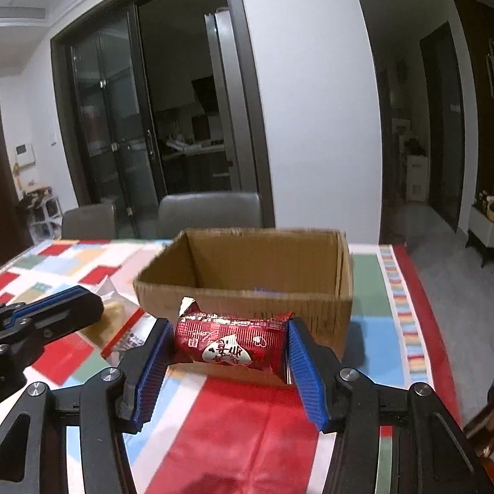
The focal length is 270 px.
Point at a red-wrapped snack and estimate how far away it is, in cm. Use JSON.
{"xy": [211, 338], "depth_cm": 10.8}
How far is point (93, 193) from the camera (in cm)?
199.5
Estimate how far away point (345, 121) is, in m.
1.10
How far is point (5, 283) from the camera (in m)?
0.71
